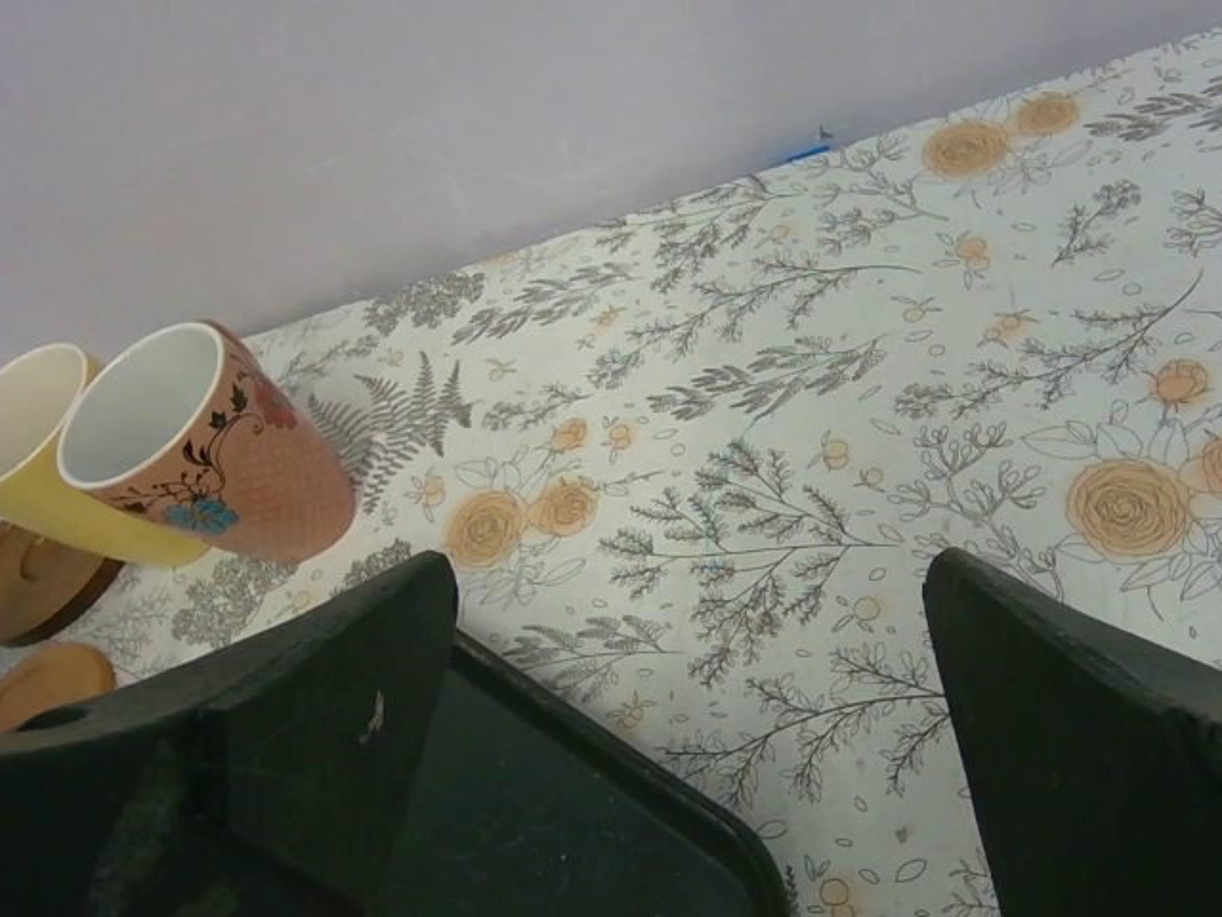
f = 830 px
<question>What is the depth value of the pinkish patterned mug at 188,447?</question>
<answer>Estimated at 31.6cm.</answer>
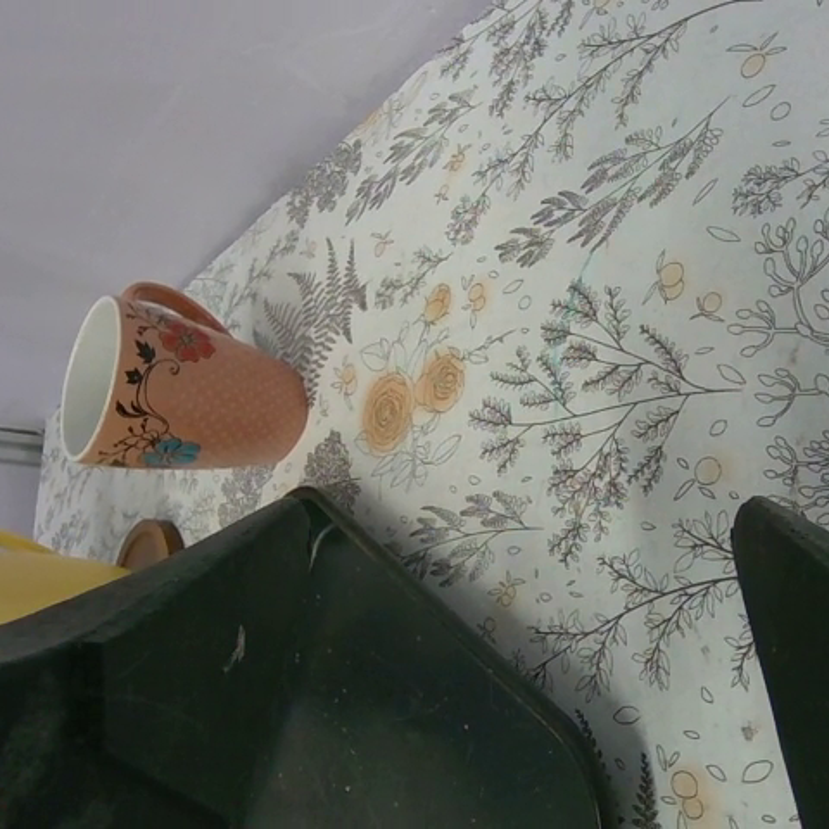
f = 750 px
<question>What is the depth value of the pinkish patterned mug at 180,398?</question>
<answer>Estimated at 35.5cm.</answer>
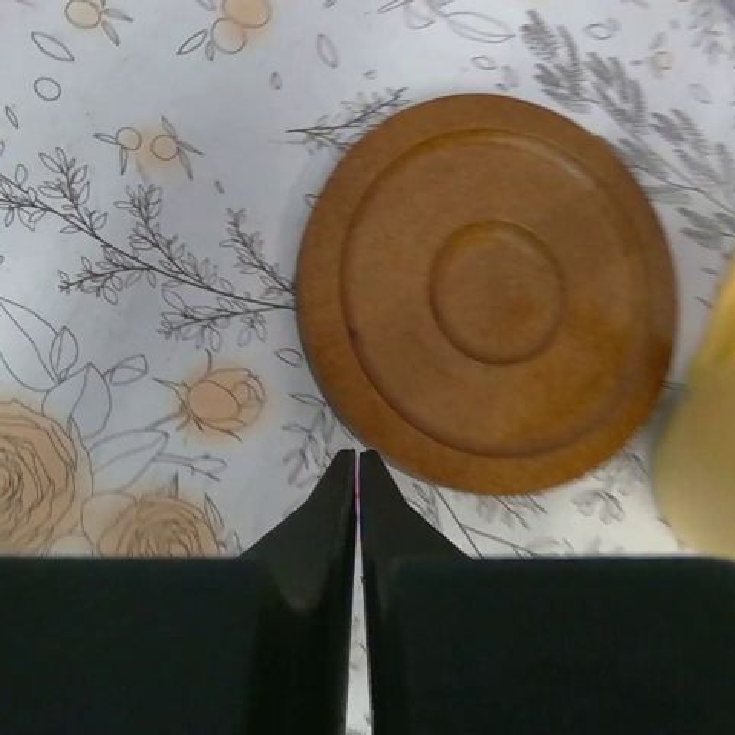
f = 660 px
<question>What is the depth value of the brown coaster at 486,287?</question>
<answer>Estimated at 17.9cm.</answer>
